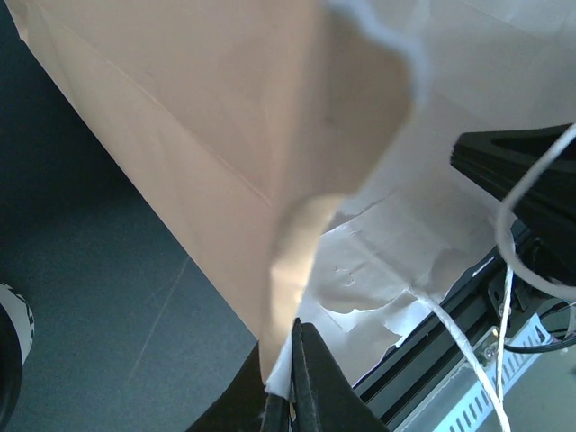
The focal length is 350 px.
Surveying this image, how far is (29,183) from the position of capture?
21.9 centimetres

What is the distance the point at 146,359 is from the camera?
236 mm

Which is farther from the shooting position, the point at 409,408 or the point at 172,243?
the point at 409,408

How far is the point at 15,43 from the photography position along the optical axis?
224 millimetres

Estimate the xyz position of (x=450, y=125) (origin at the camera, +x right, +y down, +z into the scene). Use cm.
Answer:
(9.6, -5.6, 20.9)

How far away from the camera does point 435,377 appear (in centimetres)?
34.5

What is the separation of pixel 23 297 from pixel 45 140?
0.10 metres

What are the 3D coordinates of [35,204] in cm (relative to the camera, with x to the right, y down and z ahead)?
(-15.9, -0.9, 21.9)

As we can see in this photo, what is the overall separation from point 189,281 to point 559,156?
0.23 meters

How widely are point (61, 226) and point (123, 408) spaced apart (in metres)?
0.12

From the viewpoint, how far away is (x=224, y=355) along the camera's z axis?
0.850 ft

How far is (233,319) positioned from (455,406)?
0.26 m

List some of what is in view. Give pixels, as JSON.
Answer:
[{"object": "bag", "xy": [208, 118]}]

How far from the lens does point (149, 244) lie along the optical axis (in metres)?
0.25

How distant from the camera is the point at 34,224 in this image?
0.714 ft

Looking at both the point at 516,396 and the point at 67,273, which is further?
the point at 516,396

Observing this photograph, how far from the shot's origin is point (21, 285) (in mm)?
211

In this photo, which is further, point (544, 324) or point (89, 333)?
point (544, 324)
